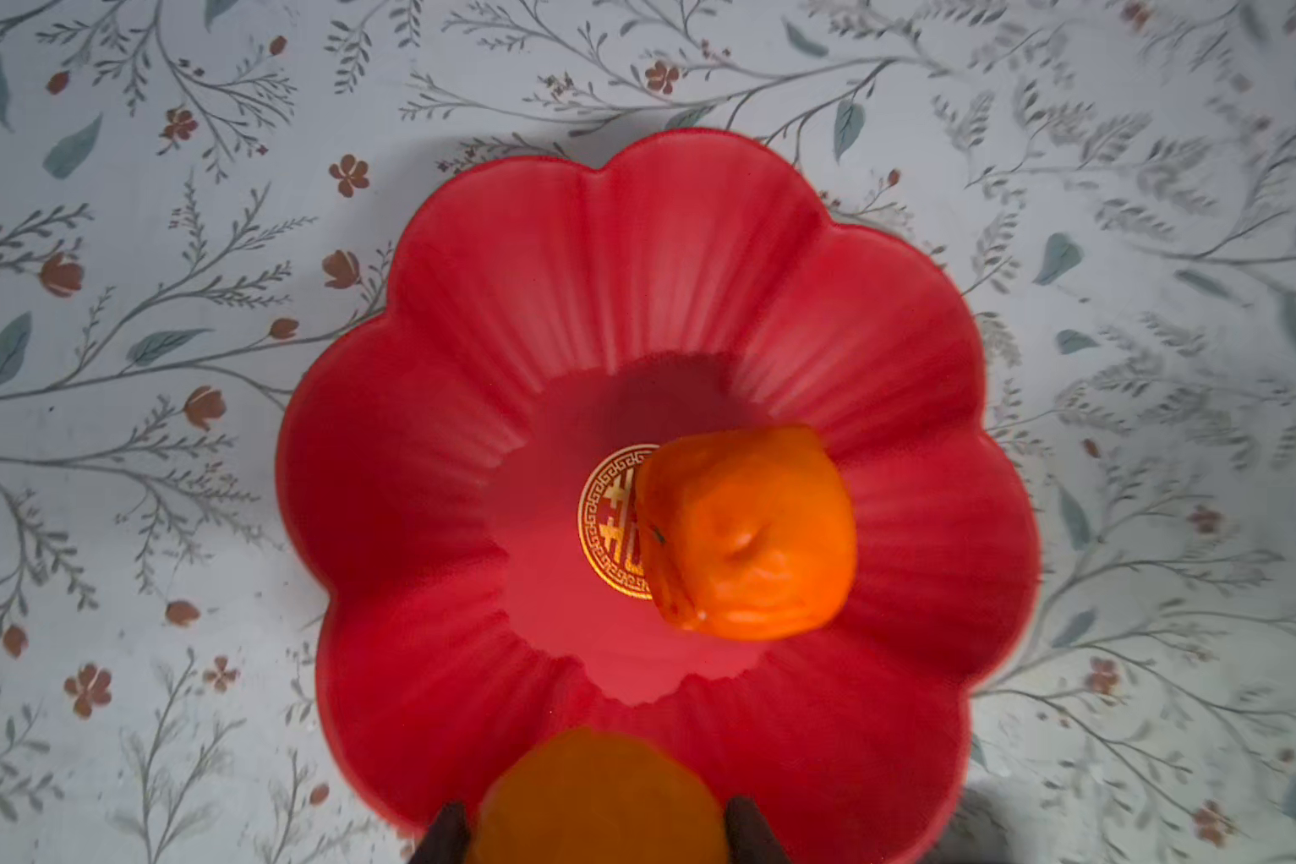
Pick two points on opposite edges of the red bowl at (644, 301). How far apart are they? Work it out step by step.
Physical size ≈ 25.7 cm
Edge pixels: (279, 444), (1037, 543)
Size in pixels = √((1037 − 279)² + (543 − 444)²) = 764 px
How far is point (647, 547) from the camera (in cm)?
20.1
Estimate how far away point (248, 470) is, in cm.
22.3
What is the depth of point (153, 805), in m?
0.21
